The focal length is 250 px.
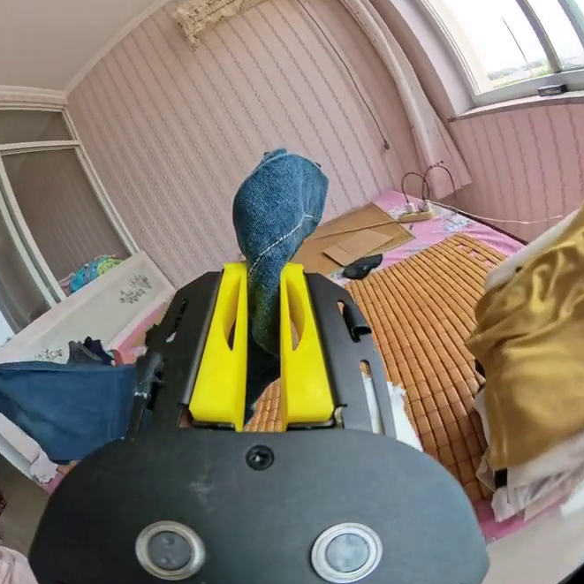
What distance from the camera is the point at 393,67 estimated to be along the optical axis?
3.936ft

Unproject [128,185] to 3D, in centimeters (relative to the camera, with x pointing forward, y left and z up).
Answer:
(175.9, 143.7, 92.6)

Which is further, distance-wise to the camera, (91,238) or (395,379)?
(91,238)

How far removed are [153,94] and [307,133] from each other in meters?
1.315

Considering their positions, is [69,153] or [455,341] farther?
[69,153]

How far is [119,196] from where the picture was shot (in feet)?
5.926

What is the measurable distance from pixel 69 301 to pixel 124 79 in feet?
6.216

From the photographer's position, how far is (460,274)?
666 millimetres

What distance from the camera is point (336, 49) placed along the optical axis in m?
1.287

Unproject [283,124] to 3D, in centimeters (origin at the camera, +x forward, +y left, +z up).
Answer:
(158.1, 4.0, 123.4)

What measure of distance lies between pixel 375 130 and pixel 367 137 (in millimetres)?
87

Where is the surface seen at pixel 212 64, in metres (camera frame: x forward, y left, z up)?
(1.319, 0.560, 1.709)

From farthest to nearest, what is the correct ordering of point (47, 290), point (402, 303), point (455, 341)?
point (47, 290), point (402, 303), point (455, 341)

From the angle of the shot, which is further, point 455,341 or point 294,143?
point 294,143

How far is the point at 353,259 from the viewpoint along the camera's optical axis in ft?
3.631

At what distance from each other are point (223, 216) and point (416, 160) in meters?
1.629

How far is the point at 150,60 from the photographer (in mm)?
1238

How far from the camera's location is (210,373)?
0.226 feet

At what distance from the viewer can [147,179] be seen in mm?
1745

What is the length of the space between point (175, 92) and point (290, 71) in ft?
3.025

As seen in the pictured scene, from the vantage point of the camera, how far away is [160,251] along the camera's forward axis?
206.3 cm

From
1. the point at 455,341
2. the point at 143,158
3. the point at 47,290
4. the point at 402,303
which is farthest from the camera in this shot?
the point at 143,158

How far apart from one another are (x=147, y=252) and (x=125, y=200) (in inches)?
21.10
